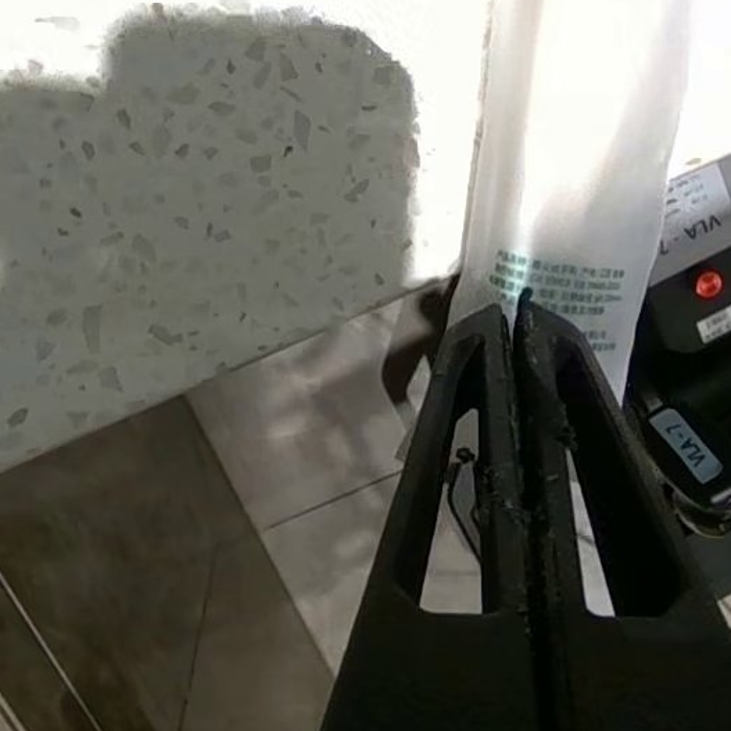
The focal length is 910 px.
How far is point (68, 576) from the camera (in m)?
0.585
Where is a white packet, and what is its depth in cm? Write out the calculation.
Pixel: (586, 58)
Edge pixels: (483, 108), (674, 133)
Size in pixels = sqrt((674 - 483)**2 + (133 - 108)**2) = 193 px
Actual size ~ 3.1 cm
Distance = focal length * actual size / size in pixels = 910 * 3.1 / 193 = 14.6 cm
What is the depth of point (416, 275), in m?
0.156
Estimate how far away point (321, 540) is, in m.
1.169
